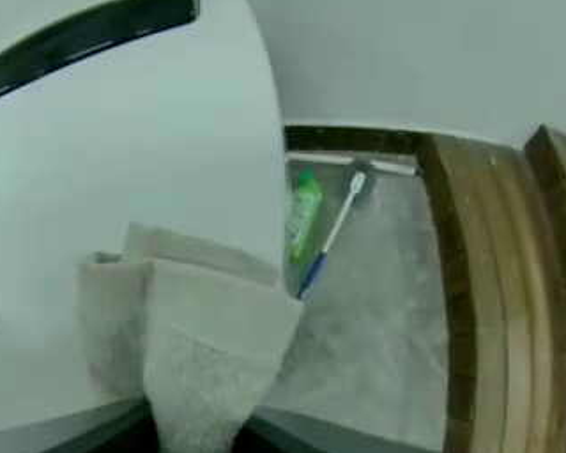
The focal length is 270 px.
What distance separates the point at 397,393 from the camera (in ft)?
1.693

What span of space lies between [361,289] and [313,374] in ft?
0.692

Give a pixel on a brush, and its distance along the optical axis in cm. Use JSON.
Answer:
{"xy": [356, 186], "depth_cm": 67.7}

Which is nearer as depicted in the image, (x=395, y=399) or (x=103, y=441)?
(x=103, y=441)

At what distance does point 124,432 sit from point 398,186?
2.561 ft

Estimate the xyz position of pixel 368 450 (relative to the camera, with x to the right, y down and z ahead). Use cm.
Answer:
(2.8, 5.9, 6.1)

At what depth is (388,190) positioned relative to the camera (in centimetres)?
72.5

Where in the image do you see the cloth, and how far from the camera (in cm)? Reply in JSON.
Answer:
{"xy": [190, 340], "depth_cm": 7.4}

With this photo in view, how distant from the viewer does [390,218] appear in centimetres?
68.9

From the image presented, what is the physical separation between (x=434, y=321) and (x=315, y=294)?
285mm

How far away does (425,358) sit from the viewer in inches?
21.87

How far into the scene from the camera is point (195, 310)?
0.249 feet

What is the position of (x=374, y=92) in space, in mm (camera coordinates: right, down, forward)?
(215, -299, 614)

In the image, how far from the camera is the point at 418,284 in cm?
62.4

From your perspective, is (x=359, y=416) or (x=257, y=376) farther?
(x=359, y=416)

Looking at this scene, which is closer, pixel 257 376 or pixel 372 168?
pixel 257 376

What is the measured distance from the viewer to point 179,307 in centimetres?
7.6

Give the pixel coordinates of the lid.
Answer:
(80,160)

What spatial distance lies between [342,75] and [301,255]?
1.308ft

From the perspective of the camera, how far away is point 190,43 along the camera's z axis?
0.180 m
